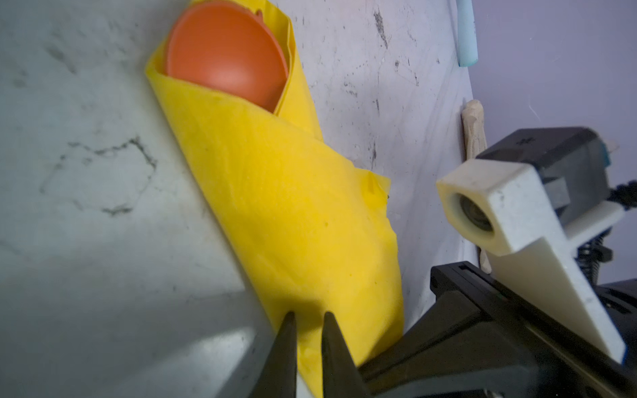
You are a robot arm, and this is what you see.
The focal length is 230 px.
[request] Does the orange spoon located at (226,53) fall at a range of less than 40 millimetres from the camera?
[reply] no
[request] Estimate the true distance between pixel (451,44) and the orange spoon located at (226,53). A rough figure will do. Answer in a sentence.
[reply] The orange spoon located at (226,53) lies at a distance from pixel (451,44) of about 416 millimetres.
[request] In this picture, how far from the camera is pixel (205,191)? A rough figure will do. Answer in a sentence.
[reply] Pixel (205,191) appears at a camera distance of 77 millimetres.
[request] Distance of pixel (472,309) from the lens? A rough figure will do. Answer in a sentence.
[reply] The camera sees pixel (472,309) at a depth of 122 millimetres.
